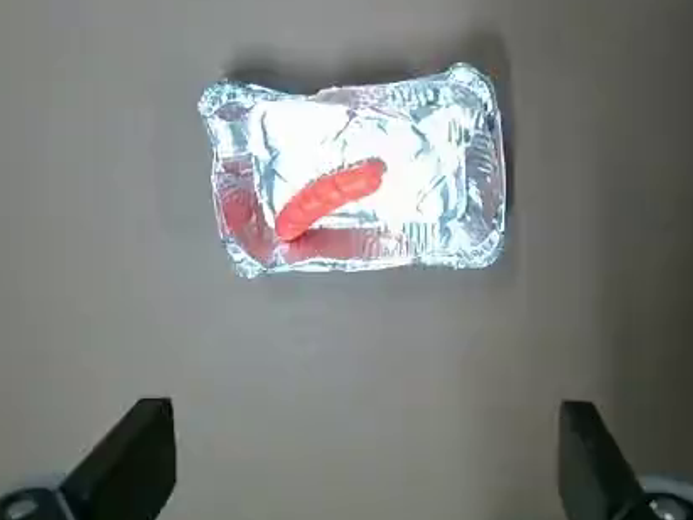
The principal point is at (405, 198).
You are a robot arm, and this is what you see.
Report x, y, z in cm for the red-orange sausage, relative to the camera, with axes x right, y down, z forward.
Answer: -7.0, 0.0, 53.2
